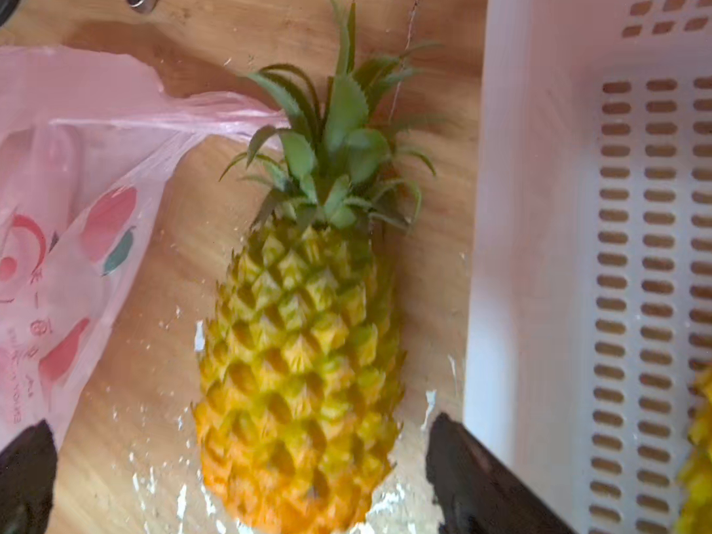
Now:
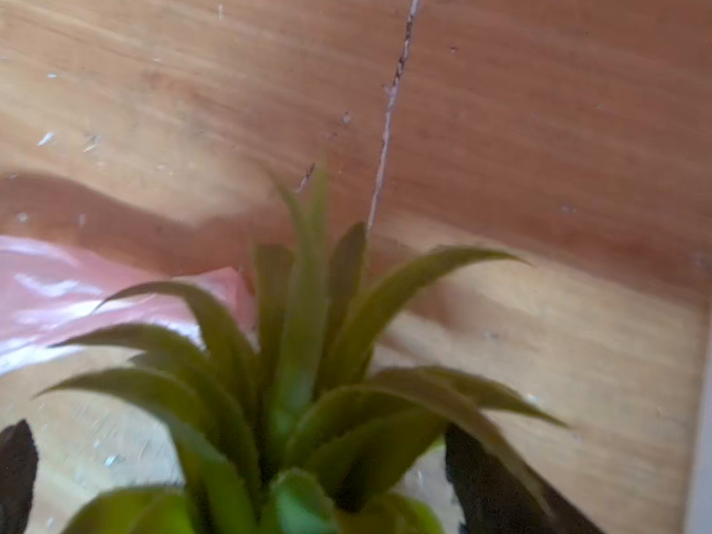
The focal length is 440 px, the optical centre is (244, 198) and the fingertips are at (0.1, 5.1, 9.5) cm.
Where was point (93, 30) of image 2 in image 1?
[258, 4]
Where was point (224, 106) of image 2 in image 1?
[322, 32]
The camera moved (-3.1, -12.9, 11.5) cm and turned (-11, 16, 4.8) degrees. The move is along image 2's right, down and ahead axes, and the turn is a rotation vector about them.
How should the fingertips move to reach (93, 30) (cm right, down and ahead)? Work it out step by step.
Same point in image 1: (258, 4)
Lens distortion: small, but non-square pixels can throw off triangulation
Depth by eye ≈ 16.6 cm
Right of the camera ≈ -5.7 cm
Down from the camera ≈ -5.9 cm
Offset = (right, down, depth) − fingertips = (-5.7, -5.9, 16.6) − (0.1, 5.1, 9.5) = (-5.8, -11.0, 7.1) cm
Between the fingers? no
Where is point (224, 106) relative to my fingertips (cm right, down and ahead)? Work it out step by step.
Same point in image 1: (322, 32)
Lens distortion: small, but non-square pixels can throw off triangulation
Depth by eye ≈ 15.7 cm
Right of the camera ≈ -0.7 cm
Down from the camera ≈ -3.0 cm
Offset = (right, down, depth) − fingertips = (-0.7, -3.0, 15.7) − (0.1, 5.1, 9.5) = (-0.8, -8.1, 6.2) cm
Between the fingers? no
